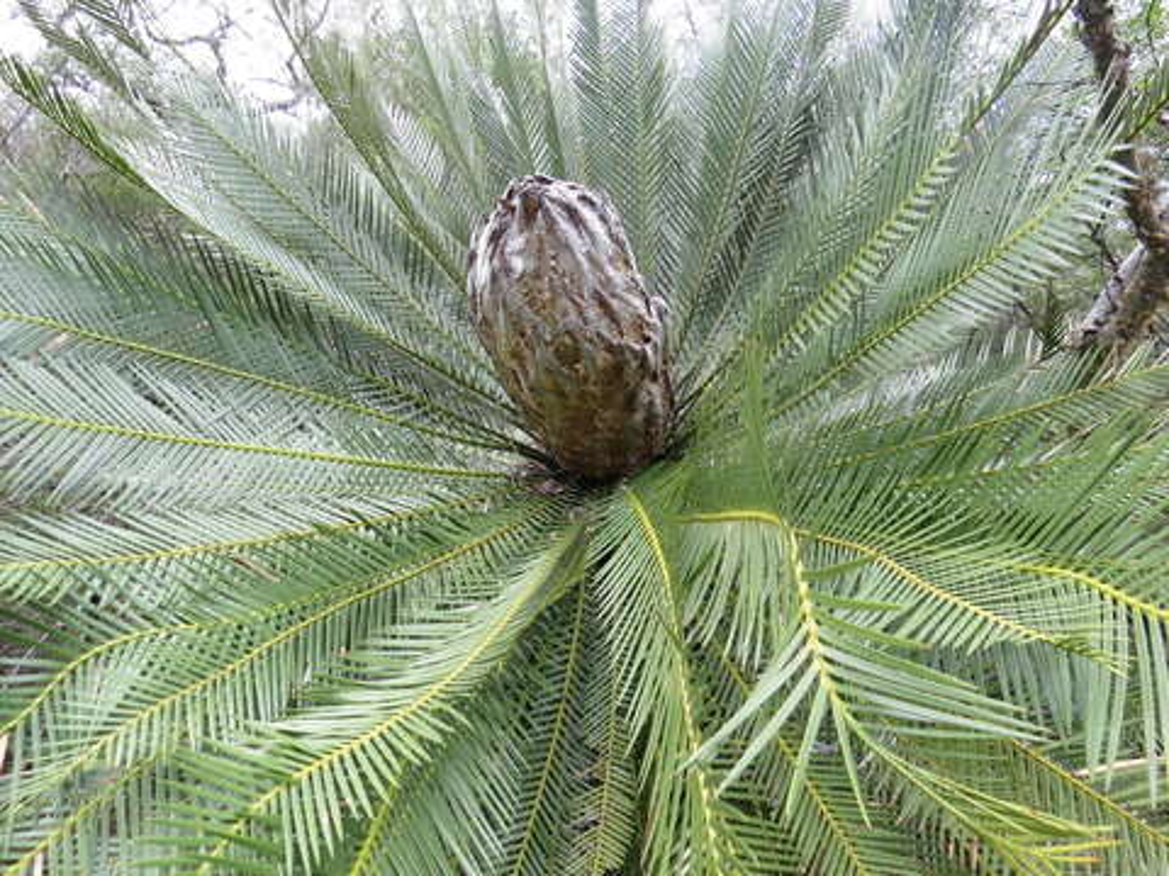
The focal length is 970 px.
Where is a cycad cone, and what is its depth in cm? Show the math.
Location: (573, 327)
Edge pixels: (519, 178), (624, 473)
Size in the image = √((624 - 519)² + (473 - 178)²) = 313 px
True size ≈ 30.0 cm
Distance = focal length × true size / size in the image = 970 × 30.0 / 313 = 93.0 cm
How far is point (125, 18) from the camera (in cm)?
100.6
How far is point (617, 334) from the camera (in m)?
0.94
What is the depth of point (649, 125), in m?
1.27
